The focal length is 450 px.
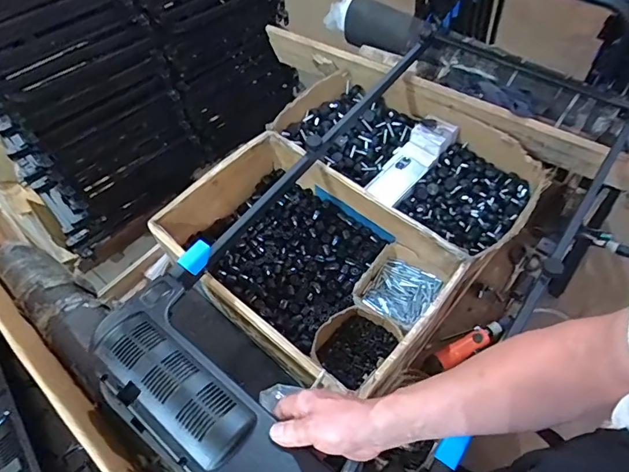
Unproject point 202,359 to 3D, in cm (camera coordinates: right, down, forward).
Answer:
(-15.2, 16.8, 60.6)

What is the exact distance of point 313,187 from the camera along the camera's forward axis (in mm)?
1019

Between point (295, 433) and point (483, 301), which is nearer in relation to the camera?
point (295, 433)

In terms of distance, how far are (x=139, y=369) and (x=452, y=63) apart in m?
0.979

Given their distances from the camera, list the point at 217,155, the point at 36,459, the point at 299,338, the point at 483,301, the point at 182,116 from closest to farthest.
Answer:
the point at 36,459, the point at 299,338, the point at 483,301, the point at 182,116, the point at 217,155

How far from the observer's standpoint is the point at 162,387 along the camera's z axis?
1.889 feet

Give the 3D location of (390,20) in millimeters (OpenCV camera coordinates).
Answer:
(205, -581, 1201)

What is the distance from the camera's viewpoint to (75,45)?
131.0 centimetres

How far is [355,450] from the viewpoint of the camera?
1.652ft

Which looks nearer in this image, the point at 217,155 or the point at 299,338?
the point at 299,338

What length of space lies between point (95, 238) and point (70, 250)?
0.098 meters

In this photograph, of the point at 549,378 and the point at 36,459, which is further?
the point at 36,459

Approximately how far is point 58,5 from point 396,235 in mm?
1109

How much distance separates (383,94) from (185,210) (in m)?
0.596

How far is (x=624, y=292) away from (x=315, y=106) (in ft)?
4.096

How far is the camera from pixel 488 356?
48.5 cm

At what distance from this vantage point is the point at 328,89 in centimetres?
116.0

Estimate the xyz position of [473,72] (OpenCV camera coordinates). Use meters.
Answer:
(0.376, -0.387, 1.057)

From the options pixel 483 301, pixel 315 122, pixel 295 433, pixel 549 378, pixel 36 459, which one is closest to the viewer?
pixel 549 378

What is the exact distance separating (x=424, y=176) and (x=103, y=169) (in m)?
1.440

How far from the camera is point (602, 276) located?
4.990ft

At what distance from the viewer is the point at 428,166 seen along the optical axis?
1.040 meters

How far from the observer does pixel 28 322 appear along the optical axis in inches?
29.79
